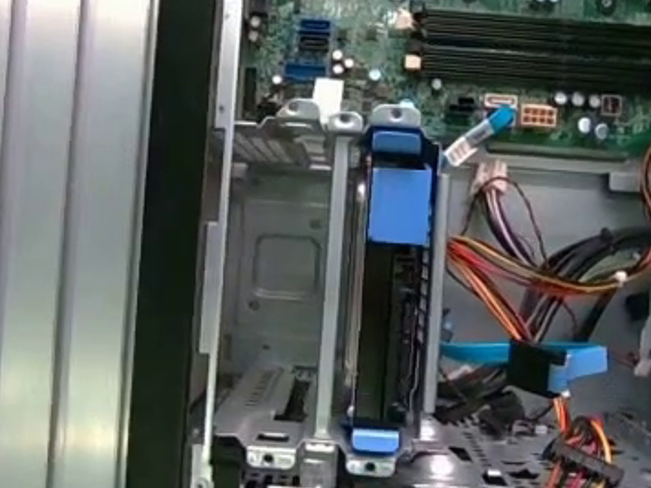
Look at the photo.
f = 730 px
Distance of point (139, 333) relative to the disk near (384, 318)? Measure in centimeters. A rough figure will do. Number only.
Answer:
8
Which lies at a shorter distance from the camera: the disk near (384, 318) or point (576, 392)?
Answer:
disk near (384, 318)
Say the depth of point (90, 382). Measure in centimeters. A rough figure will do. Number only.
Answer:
42
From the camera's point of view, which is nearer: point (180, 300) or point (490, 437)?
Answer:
point (180, 300)
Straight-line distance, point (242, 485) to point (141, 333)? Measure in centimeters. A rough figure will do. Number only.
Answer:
6
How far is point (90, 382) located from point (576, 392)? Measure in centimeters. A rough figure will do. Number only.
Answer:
28
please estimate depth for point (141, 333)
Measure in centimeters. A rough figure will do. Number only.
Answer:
24
